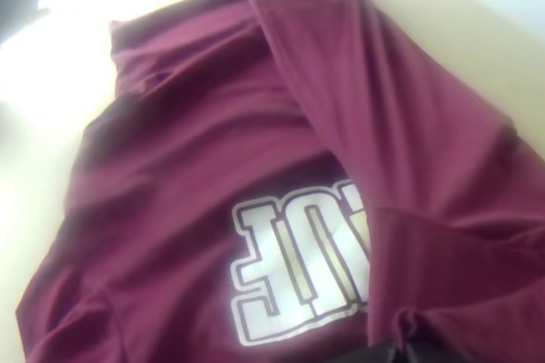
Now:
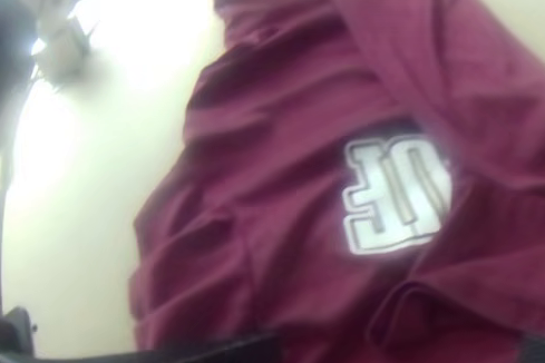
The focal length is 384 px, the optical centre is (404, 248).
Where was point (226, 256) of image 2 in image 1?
[103, 357]
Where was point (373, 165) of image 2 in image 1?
[266, 230]
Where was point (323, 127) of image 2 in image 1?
[210, 186]
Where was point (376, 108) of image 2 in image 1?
[270, 158]
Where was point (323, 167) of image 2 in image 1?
[208, 237]
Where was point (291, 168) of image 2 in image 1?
[173, 241]
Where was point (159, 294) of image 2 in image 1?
out of view
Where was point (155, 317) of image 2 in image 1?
out of view
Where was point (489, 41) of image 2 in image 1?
[404, 67]
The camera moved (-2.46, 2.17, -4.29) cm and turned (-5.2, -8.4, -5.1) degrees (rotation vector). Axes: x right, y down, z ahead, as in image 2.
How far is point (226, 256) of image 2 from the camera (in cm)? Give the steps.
Match in image 1: (103, 357)
Lens distortion: too large to triangulate
Depth ≈ 20.1 cm
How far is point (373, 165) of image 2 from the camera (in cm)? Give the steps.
Match in image 1: (266, 230)
Lens distortion: too large to triangulate
Depth ≈ 26.2 cm
